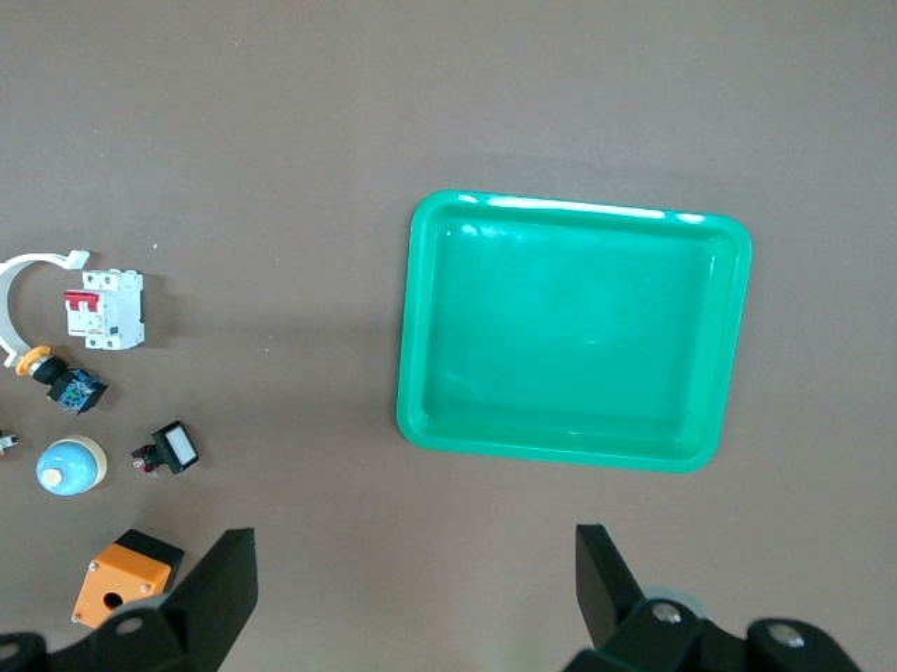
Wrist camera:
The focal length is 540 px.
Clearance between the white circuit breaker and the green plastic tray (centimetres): 27.5
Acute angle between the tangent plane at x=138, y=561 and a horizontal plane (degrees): 87
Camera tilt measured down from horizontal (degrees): 81
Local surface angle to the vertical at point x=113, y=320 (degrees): 4
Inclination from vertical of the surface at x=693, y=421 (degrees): 35
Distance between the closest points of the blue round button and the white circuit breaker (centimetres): 11.7
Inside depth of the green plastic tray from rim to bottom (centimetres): 2.6
